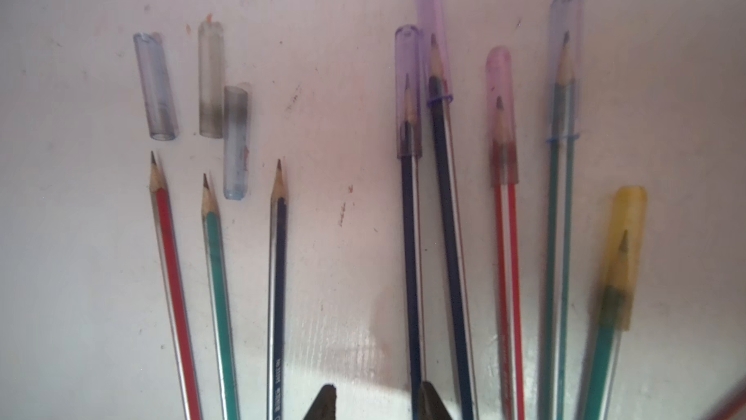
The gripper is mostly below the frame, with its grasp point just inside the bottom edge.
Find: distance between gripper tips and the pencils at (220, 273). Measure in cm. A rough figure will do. 10 centimeters
